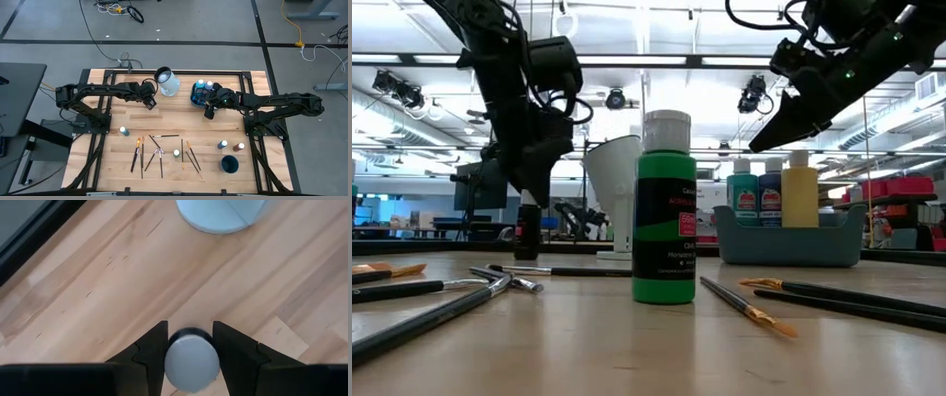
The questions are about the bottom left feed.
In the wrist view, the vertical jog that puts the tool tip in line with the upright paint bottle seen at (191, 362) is 0.2 cm down.
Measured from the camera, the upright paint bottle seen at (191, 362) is 8.5 cm away.
